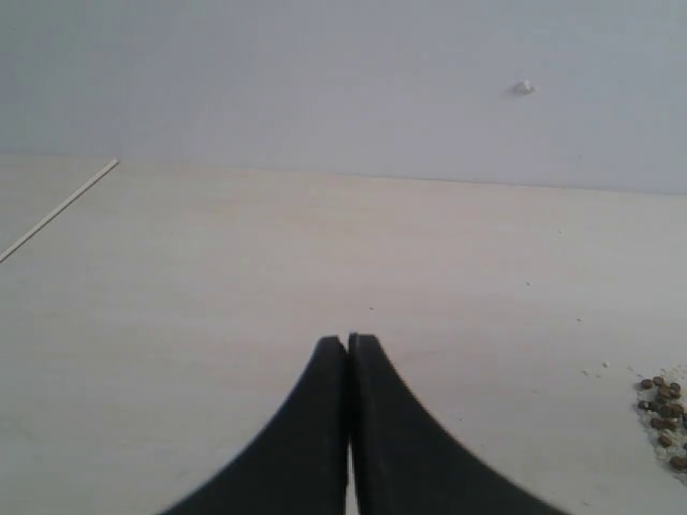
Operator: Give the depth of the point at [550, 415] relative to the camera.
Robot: 14.3 inches
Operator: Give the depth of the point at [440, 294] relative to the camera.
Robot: 18.9 inches
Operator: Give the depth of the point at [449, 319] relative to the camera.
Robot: 17.7 inches
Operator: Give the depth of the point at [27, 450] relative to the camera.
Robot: 12.9 inches
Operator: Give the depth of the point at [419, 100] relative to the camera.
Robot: 25.5 inches
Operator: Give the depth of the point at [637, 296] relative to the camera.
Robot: 19.2 inches
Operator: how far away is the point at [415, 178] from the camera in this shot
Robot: 27.8 inches
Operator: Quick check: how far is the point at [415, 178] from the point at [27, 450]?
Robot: 20.5 inches
